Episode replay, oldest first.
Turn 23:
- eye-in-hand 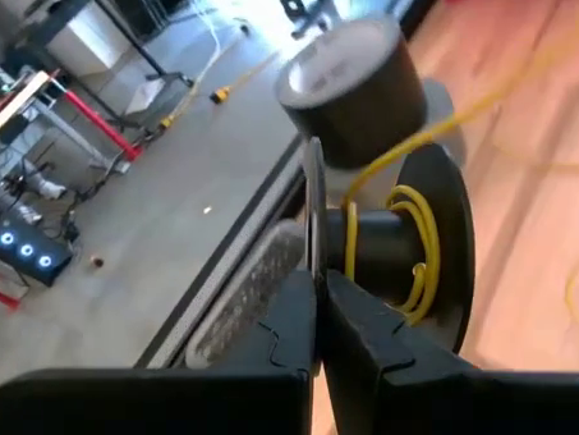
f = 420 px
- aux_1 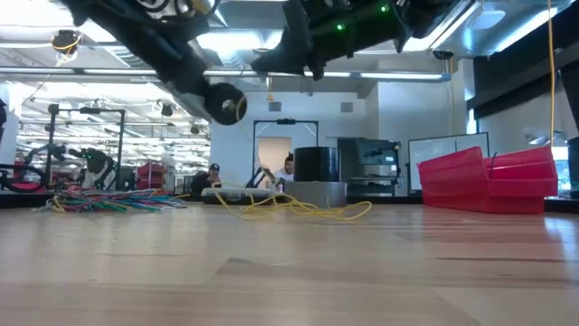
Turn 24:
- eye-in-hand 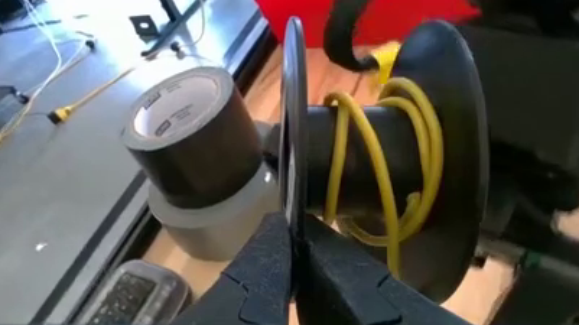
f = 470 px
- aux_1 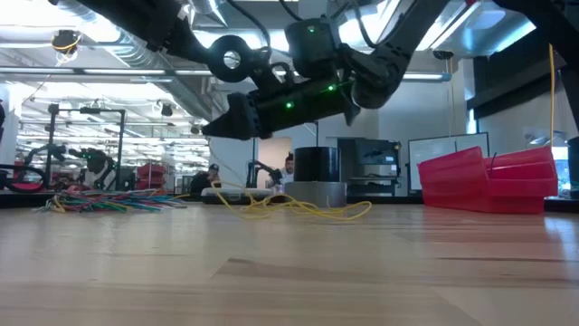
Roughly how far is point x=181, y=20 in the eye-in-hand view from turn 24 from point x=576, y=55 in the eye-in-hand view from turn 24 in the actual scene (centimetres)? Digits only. 316.1
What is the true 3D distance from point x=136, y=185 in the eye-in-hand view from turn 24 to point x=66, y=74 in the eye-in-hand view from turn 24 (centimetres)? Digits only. 168.6
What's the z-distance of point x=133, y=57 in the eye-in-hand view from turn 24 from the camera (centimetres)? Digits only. 299.7
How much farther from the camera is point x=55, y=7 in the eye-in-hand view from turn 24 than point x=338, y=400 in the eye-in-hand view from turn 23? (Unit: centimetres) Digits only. 381.7
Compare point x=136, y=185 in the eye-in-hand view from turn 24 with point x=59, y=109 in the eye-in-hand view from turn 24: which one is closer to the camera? point x=136, y=185 in the eye-in-hand view from turn 24
